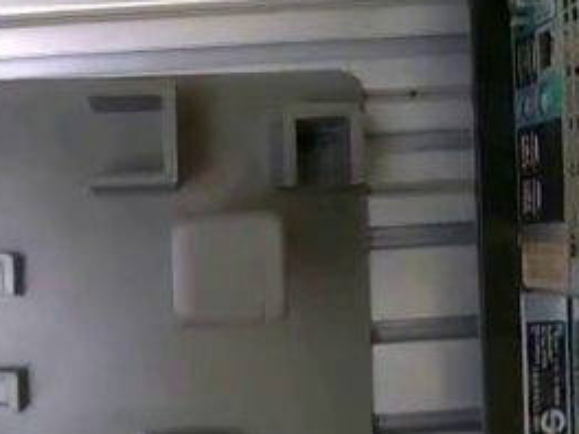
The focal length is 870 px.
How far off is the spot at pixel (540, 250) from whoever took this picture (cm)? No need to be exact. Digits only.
34
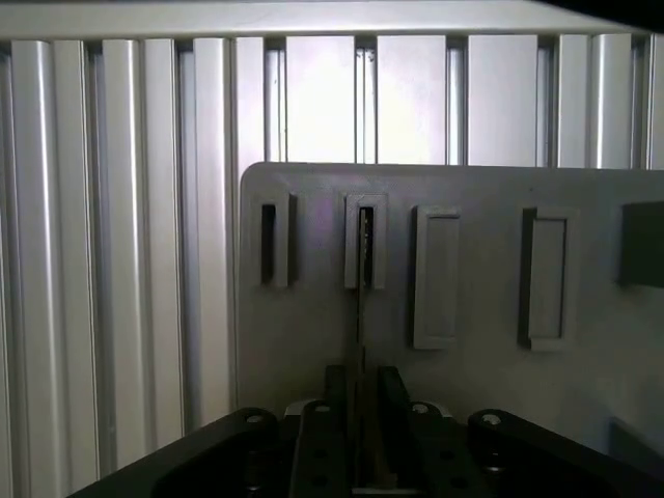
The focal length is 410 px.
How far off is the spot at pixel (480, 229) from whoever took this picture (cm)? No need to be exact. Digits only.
17
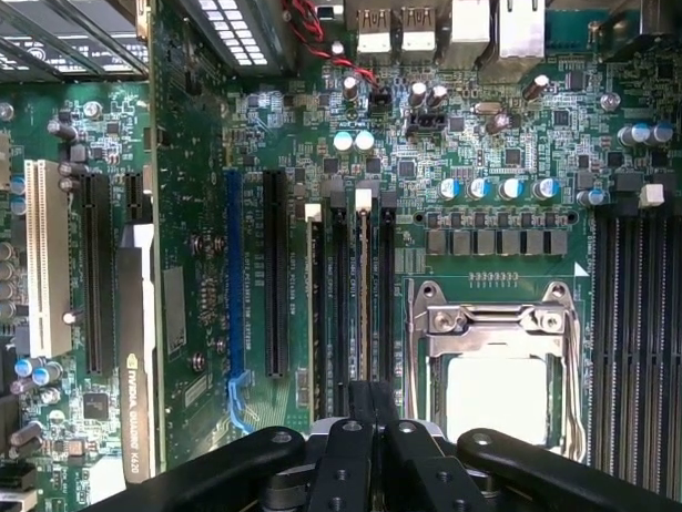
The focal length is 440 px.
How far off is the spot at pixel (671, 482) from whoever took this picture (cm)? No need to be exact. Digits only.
19
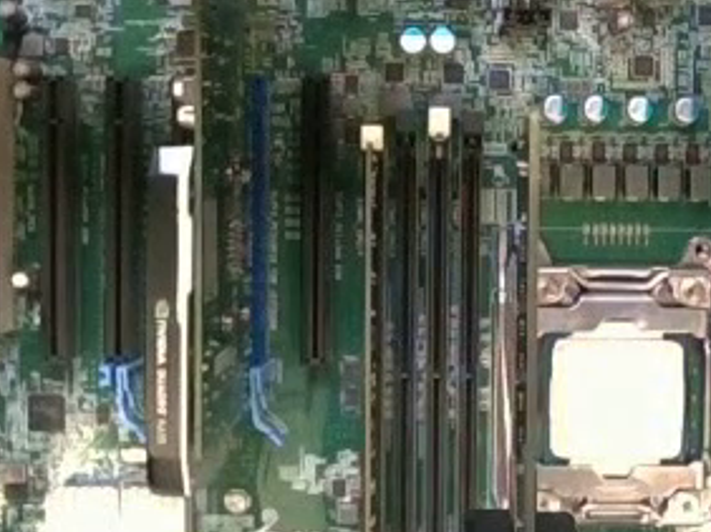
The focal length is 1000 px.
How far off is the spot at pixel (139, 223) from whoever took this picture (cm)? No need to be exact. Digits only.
32
